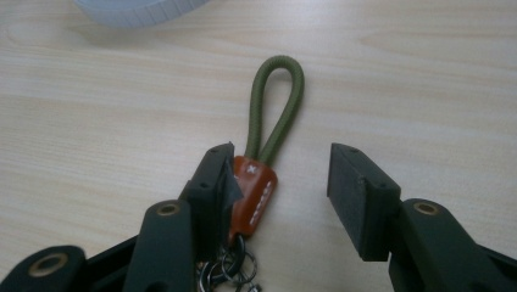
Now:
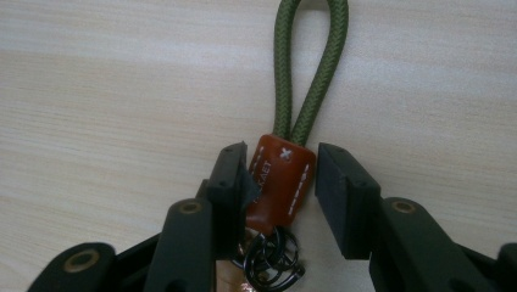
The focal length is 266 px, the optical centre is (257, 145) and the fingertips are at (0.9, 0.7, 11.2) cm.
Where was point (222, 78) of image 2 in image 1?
[206, 121]
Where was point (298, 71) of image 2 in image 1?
[266, 118]
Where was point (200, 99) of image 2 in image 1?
[187, 135]
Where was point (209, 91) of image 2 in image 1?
[194, 130]
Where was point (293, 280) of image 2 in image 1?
out of view
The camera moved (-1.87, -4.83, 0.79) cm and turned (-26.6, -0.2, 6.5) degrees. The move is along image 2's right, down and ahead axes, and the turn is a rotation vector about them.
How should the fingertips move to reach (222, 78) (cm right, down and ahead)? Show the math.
In image 1: (206, 121)
Lens distortion: small
Corrected for the turn = (206, 121) rotated by (26.6, 0.2, -6.5) degrees = (188, -12)
Parallax in y = -12 - 78 = -90 px
Pixels from centre = -12 - 145 = -157 px
Depth = (focal length × move down - pixels from centre × move ahead) / parallax = (266 × (-4.83) - (-157) × 0.79) / (-90) = (-1284.78 - (-124.03)) / (-90) = -1160.75 / (-90) = 12.9 cm
Right of the camera = (x - centre x) × depth / focal length = (222 - 257) × 12.9 / 266 = -1.7 cm
Down from the camera = (y - centre y) × depth / focal length = (78 - 145) × 12.9 / 266 = -3.2 cm
From the fingertips = (right, down, depth) - fingertips = (-1.7, -3.2, 12.9) - (0.9, 0.7, 11.2) = (-2.6, -3.9, 1.7) cm
Would closing now pinch that exact spot? no
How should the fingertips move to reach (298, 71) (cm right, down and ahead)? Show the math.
In image 1: (266, 118)
Lens distortion: small
Corrected for the turn = (266, 118) rotated by (26.6, 0.2, -6.5) degrees = (257, -25)
Parallax in y = -25 - 71 = -96 px
Pixels from centre = -25 - 145 = -170 px
Depth = (focal length × move down - pixels from centre × move ahead) / parallax = (266 × (-4.83) - (-170) × 0.79) / (-96) = (-1284.78 - (-134.3)) / (-96) = -1150.48 / (-96) = 12.0 cm
Right of the camera = (x - centre x) × depth / focal length = (298 - 257) × 12.0 / 266 = 1.8 cm
Down from the camera = (y - centre y) × depth / focal length = (71 - 145) × 12.0 / 266 = -3.3 cm
From the fingertips = (right, down, depth) - fingertips = (1.8, -3.3, 12.0) - (0.9, 0.7, 11.2) = (0.9, -4.0, 0.8) cm
Would closing now pinch that exact spot? no
